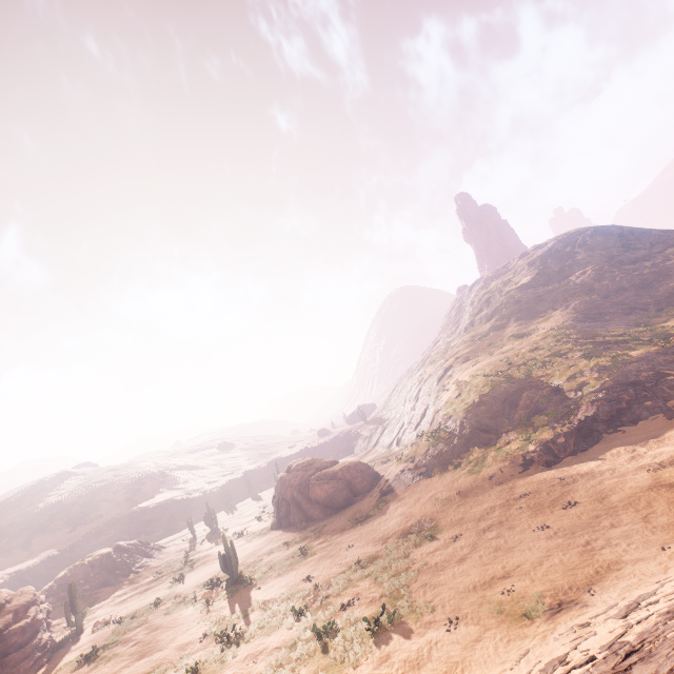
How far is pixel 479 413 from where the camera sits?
27.4m

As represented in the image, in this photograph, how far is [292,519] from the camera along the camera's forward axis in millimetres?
30344

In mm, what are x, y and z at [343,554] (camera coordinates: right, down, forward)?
(396, 12594, 19516)

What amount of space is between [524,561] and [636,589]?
418cm

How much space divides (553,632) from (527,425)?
17.6 m

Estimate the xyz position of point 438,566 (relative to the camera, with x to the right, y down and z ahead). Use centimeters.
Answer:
(440, 991, 1459)

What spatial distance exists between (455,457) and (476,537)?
9.88 m

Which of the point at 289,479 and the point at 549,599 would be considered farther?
the point at 289,479

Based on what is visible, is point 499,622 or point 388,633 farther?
point 388,633

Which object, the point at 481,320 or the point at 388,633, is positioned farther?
the point at 481,320

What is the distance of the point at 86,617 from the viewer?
2681cm

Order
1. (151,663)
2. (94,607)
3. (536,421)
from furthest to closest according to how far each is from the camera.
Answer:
1. (94,607)
2. (536,421)
3. (151,663)

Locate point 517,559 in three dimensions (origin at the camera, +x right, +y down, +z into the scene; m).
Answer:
(6.89, 8.49, 12.85)

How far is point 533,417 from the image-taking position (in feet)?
81.0

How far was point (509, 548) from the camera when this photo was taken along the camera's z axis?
544 inches

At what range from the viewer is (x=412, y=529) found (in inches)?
741

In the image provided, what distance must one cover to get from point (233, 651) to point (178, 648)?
409 centimetres

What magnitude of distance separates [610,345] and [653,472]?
18.0 meters

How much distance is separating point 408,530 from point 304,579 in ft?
20.4

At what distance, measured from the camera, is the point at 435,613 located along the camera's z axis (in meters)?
11.7

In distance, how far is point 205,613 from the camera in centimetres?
1881

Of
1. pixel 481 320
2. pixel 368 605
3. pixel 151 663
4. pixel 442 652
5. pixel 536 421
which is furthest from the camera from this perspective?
pixel 481 320

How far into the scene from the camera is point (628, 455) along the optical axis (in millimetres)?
18078
